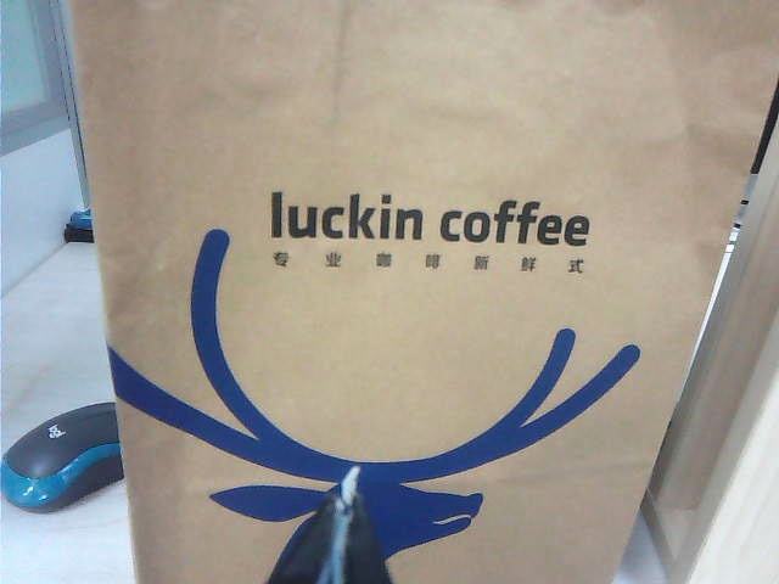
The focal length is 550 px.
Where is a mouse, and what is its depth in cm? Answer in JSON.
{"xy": [61, 456], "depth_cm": 32.3}
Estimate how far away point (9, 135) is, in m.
0.549
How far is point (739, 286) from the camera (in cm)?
27.8
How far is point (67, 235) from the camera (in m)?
0.666
